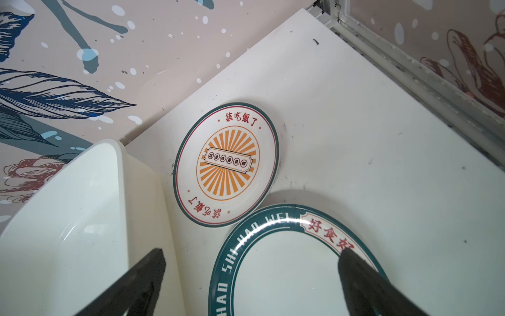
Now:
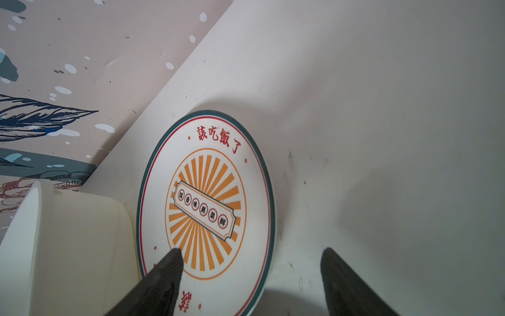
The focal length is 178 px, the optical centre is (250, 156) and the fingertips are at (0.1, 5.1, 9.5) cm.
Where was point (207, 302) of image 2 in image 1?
[233, 208]
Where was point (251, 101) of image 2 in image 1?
[262, 100]
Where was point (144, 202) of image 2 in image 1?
[179, 164]
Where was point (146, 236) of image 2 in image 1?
[181, 185]
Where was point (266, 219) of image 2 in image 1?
[274, 155]
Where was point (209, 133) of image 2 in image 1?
[234, 116]
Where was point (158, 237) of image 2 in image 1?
[191, 185]
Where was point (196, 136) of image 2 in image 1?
[224, 119]
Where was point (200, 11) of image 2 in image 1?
[227, 51]
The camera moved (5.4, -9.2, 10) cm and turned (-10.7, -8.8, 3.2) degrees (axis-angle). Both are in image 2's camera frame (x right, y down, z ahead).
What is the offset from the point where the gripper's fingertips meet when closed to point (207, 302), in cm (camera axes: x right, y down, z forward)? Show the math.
Match in image 1: (233, 208)
Lens distortion: small
Corrected for the turn = (233, 208) rotated by (10.7, 8.8, -3.2) degrees = (262, 173)
Parallax in y = 173 - 302 = -129 px
Pixels from centre = 173 - 156 = 17 px
Depth = (focal length · move down - pixels from centre · move ahead) / parallax = (178 · (-9.2) - 17 · 10) / (-129) = (-1637.6 - 170) / (-129) = -1807.6 / (-129) = 14.0 cm
Right of the camera ≈ -3.4 cm
Down from the camera ≈ 10.8 cm
Offset = (right, down, depth) - fingertips = (-3.4, 10.8, 14.0) - (0.1, 5.1, 9.5) = (-3.5, 5.7, 4.5) cm
Would closing now pinch that exact spot? no
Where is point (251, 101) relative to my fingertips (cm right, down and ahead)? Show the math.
Match in image 1: (262, 100)
Lens distortion: small, but non-square pixels can throw off triangulation
Depth by eye ≈ 16.7 cm
Right of the camera ≈ 0.1 cm
Down from the camera ≈ -4.8 cm
Offset = (right, down, depth) - fingertips = (0.1, -4.8, 16.7) - (0.1, 5.1, 9.5) = (0.0, -9.9, 7.2) cm
Would closing now pinch that exact spot? no
